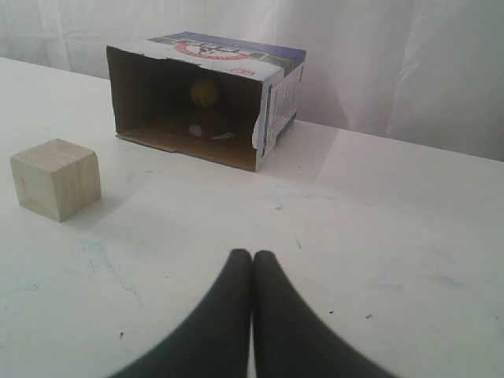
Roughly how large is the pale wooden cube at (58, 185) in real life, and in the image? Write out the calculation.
Real size ≈ 9.3 cm
Opposite edges: (49, 141), (66, 218)
Apparent size = sqrt((66 - 49)^2 + (218 - 141)^2) = 79 px
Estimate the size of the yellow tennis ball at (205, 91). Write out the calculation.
Real size ≈ 5.6 cm
Opposite edges: (194, 103), (215, 82)
Apparent size = sqrt((215 - 194)^2 + (103 - 82)^2) = 30 px
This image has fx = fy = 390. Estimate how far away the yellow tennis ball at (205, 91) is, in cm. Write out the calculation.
Depth = focal length * real size / apparent size = 390 * 5.6 / 30 = 72.8 cm
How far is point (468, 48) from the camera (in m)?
0.66
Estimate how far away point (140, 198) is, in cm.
47.8
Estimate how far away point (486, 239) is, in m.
0.47
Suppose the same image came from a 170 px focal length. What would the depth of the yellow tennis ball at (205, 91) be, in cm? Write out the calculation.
Depth = focal length * real size / apparent size = 170 * 5.6 / 30 = 31.7 cm
